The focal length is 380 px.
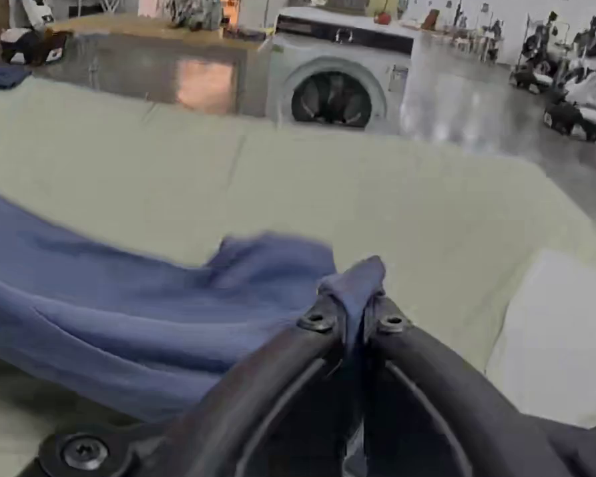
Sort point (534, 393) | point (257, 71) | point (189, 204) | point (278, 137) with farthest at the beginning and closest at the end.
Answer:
point (257, 71), point (278, 137), point (189, 204), point (534, 393)

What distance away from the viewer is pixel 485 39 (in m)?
5.858

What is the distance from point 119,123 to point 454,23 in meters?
7.333

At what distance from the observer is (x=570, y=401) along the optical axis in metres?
0.347

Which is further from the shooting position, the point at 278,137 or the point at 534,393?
the point at 278,137

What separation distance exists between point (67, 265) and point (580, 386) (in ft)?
2.239

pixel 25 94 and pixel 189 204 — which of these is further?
pixel 25 94

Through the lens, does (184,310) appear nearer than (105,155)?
Yes

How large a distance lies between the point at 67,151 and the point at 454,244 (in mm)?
813

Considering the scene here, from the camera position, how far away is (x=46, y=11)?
113.13 inches

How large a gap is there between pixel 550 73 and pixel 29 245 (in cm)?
748.4

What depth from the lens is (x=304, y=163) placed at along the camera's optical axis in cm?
83.8

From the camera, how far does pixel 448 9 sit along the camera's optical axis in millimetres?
5975

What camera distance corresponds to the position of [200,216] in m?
0.637

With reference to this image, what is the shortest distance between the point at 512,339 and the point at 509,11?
7689mm

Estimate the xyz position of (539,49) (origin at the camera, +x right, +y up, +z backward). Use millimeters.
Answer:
(4256, 3146, -5109)

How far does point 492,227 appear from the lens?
686 mm

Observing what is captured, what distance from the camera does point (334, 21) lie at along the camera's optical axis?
51.89 inches

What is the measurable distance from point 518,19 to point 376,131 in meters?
6.536

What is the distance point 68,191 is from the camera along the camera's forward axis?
24.70 inches

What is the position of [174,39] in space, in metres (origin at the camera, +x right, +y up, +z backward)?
(-0.485, 0.705, -1.230)

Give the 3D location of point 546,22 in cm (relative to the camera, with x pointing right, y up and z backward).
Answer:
(437.5, 359.2, -485.3)

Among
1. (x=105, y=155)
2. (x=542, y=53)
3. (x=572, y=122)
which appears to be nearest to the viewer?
(x=105, y=155)
